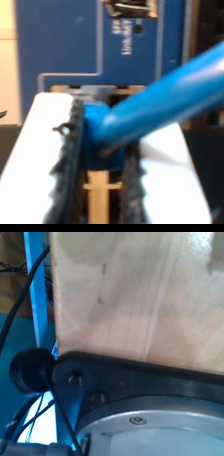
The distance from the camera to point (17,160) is 83 millimeters.
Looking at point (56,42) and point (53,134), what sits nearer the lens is point (53,134).
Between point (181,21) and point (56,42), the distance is 32 millimeters.
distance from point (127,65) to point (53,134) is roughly 32 millimeters
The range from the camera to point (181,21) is 109 millimeters.
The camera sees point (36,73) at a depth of 115 millimeters.
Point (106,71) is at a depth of 114 millimeters.
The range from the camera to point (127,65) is 113 millimeters.
